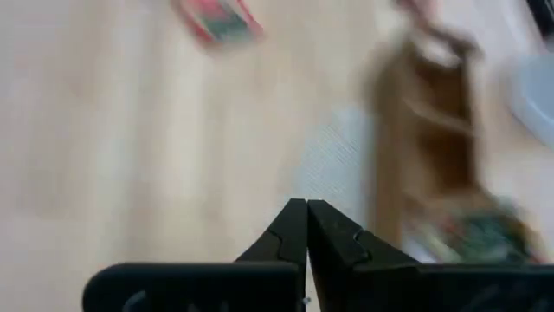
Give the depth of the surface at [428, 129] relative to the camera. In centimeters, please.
Somewhere near 24.5 centimeters.
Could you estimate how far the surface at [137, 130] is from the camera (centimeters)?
Maybe 21.6 centimeters.
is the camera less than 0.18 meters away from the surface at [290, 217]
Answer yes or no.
yes
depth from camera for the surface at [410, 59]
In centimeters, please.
26.9 centimeters, roughly.
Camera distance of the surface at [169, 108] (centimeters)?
The camera is 22.8 centimeters from the surface at [169, 108].
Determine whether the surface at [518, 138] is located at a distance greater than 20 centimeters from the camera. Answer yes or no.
yes
